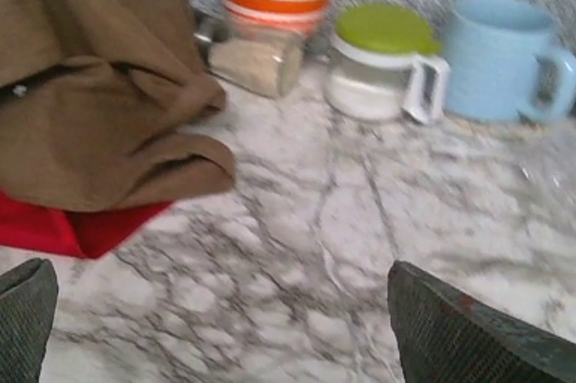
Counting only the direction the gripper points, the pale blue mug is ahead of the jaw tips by 33.2 cm.
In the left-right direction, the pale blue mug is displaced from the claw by 23.8 cm right.
